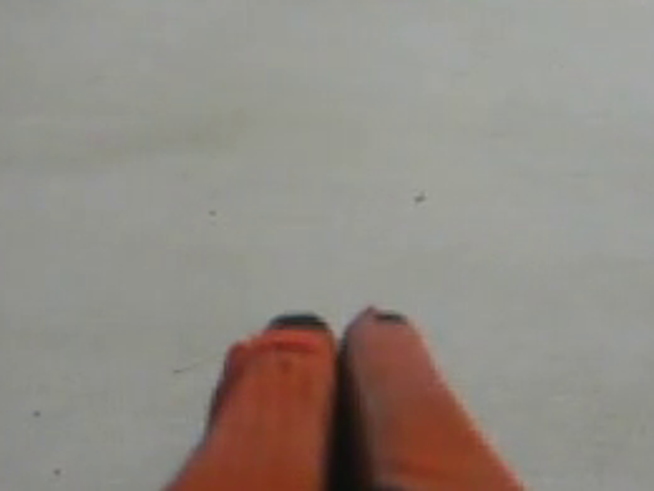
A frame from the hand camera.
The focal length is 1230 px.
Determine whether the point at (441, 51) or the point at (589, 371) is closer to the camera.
The point at (589, 371).
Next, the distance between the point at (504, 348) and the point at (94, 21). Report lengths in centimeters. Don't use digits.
Twenty-eight centimetres.
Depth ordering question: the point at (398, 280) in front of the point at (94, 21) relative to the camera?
Yes.
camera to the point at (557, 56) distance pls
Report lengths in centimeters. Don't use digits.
Sixty-three centimetres.
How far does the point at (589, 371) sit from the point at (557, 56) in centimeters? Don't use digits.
Twenty-four centimetres.
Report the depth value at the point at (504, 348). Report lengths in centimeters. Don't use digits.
Forty-three centimetres.
